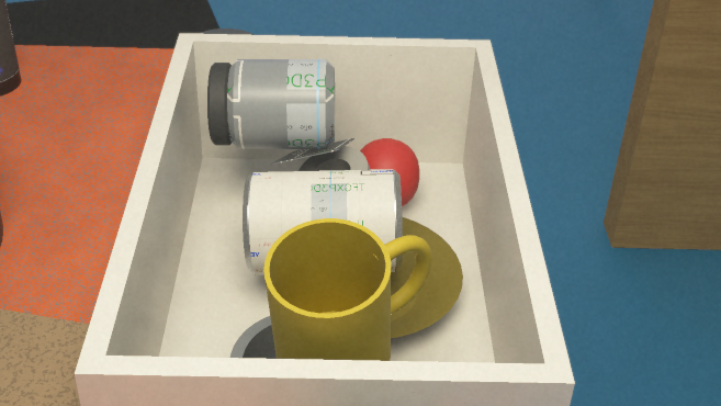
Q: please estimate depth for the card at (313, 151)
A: 758 mm
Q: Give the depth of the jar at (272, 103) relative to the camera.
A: 717 mm
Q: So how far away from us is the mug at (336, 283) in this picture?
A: 601 mm
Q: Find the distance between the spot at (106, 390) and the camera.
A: 510 mm
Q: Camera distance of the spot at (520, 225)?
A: 614 mm
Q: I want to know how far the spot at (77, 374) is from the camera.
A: 503 mm
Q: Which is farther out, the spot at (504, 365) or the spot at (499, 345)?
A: The spot at (499, 345)
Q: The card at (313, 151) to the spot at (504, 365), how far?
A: 294 mm
